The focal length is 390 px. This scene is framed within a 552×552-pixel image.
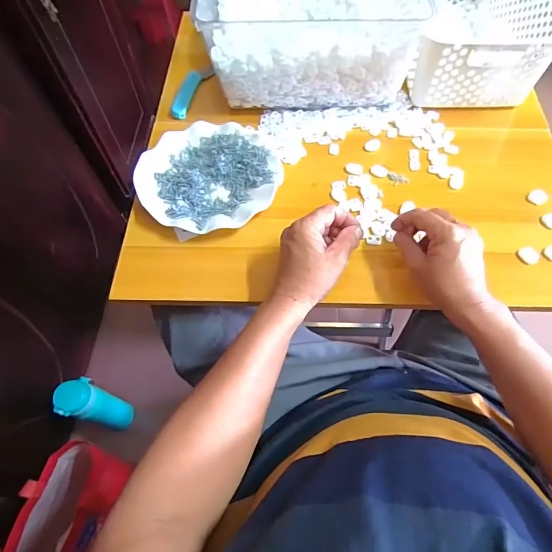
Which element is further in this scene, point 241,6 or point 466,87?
point 241,6

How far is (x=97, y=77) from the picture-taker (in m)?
0.867

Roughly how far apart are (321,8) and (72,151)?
1.822ft

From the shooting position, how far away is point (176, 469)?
31.1 centimetres

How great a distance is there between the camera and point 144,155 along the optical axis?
0.548 meters

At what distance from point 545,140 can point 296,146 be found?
371mm

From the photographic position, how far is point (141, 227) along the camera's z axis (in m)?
0.516

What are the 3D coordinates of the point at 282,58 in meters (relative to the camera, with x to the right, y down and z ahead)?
(0.010, -0.286, 0.534)

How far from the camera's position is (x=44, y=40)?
0.707 meters

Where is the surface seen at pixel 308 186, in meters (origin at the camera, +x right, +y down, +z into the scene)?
(0.047, -0.123, 0.545)

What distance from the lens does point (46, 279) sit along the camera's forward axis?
81.2 cm

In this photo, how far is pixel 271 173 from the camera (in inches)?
20.75

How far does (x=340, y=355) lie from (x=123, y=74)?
86.5cm

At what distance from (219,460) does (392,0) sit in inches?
26.26

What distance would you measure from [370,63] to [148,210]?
1.154 ft

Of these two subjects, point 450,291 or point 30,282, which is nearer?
point 450,291

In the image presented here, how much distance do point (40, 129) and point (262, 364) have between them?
679 mm

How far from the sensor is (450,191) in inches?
21.04

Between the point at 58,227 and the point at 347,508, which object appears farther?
the point at 58,227

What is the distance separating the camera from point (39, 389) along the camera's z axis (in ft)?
2.511

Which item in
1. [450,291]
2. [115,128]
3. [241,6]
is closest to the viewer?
[450,291]

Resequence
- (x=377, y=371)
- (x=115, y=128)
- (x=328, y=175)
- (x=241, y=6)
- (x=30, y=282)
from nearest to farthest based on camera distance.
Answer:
(x=377, y=371)
(x=328, y=175)
(x=241, y=6)
(x=30, y=282)
(x=115, y=128)

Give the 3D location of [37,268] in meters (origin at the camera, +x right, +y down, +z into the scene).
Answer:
(-0.458, -0.013, 0.791)
